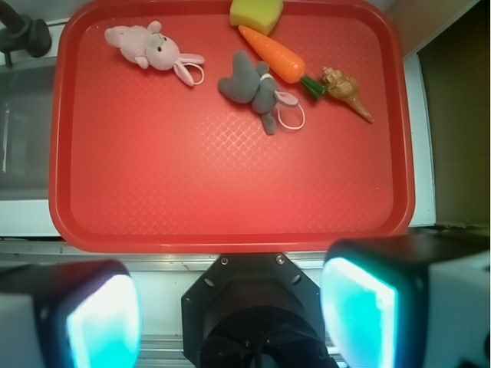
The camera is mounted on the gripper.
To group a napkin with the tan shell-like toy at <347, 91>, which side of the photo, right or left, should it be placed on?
Right
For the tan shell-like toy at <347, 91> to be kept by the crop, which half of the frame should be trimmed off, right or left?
Left
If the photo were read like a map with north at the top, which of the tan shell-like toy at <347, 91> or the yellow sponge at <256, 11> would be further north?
The yellow sponge
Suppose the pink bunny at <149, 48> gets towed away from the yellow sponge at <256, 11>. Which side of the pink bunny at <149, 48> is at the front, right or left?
Left
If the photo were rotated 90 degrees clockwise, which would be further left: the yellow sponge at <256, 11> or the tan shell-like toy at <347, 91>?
The tan shell-like toy
